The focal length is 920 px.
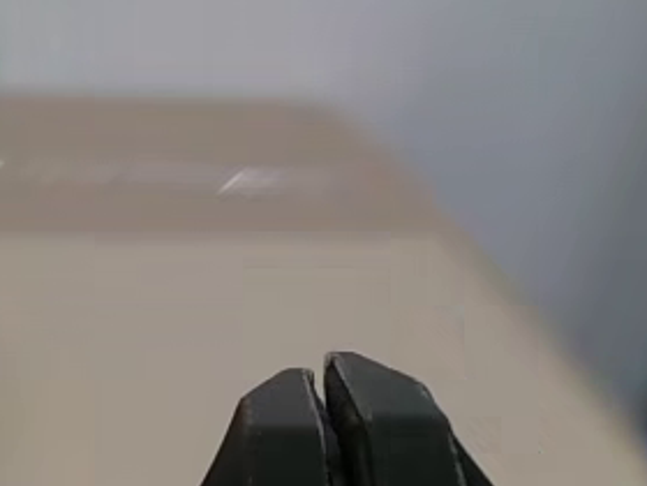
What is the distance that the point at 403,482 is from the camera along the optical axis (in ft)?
0.229

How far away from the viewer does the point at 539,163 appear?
826 millimetres

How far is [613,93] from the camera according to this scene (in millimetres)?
828

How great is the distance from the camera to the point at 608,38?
809 millimetres

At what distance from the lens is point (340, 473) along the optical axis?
7.6 centimetres

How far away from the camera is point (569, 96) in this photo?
2.663ft

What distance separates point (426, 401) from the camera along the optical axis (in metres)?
0.080
